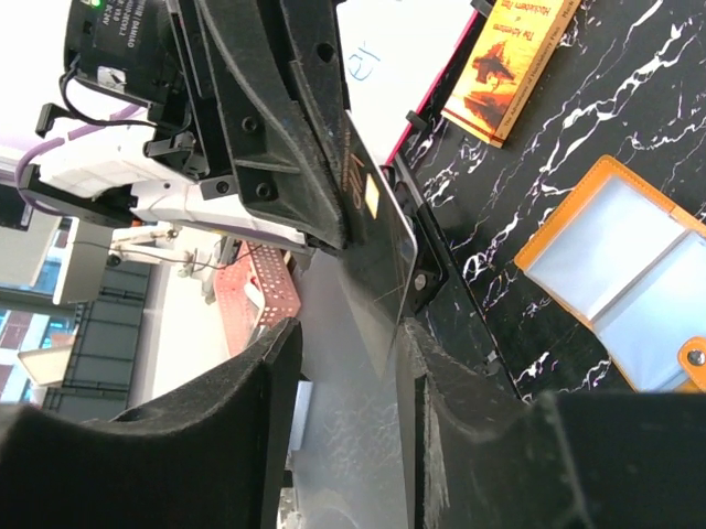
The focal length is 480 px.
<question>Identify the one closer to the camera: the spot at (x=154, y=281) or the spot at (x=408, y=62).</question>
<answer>The spot at (x=408, y=62) is closer.</answer>
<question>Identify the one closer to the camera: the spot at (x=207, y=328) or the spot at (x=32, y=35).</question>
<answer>The spot at (x=32, y=35) is closer.</answer>
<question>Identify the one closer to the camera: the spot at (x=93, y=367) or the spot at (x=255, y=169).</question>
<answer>The spot at (x=255, y=169) is closer.</answer>
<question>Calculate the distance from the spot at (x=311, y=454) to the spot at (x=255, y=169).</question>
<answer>Roughly 0.63 meters in a straight line.</answer>
